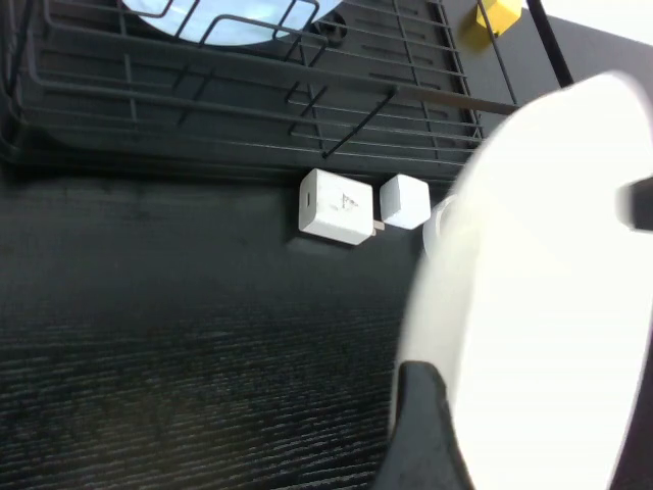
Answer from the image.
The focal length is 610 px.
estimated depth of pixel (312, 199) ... 48.7 centimeters.
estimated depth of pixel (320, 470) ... 42.6 centimeters.
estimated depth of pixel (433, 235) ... 57.3 centimeters.
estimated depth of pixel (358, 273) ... 51.6 centimeters.
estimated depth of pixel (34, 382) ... 36.3 centimeters.
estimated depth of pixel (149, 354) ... 40.3 centimeters.
